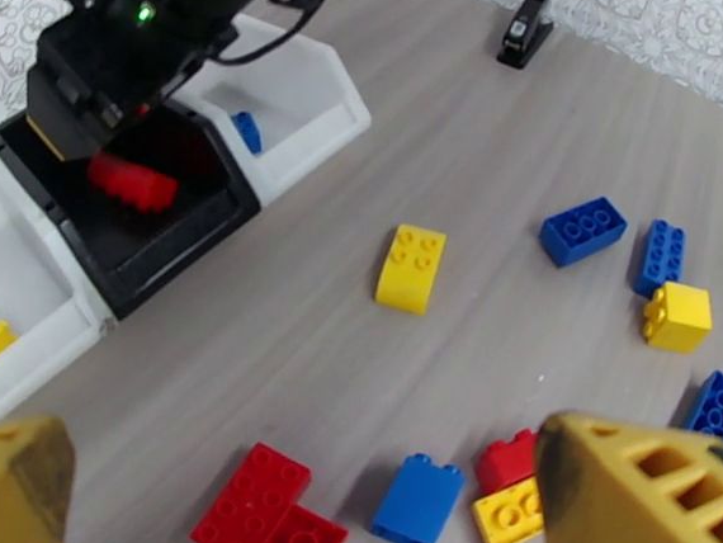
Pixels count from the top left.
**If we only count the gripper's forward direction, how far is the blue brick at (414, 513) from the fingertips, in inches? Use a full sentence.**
Ignoring sideways offset, the blue brick at (414, 513) is ahead of the fingertips along the gripper's axis by 2.2 inches.

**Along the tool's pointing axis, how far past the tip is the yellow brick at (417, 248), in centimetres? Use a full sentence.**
The axial distance from the jaws to the yellow brick at (417, 248) is 22.0 centimetres.

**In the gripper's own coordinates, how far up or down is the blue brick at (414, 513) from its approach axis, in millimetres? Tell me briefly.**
Go 136 millimetres down.

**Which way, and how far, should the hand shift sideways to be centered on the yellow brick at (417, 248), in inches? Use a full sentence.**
To line the gripper up with the yellow brick at (417, 248), it needs to move 3.0 inches to the right.

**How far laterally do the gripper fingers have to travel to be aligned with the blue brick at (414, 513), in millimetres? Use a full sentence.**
The left/right displacement of the blue brick at (414, 513) relative to the tool tip is 52 millimetres to the right.

